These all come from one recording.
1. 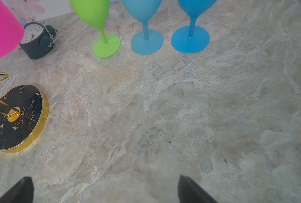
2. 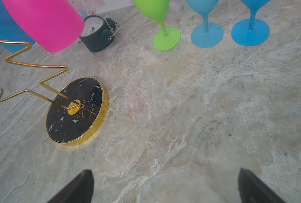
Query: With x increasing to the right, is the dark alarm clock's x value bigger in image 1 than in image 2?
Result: No
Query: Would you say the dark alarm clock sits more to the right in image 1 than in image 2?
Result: No
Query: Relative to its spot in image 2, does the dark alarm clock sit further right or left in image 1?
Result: Left
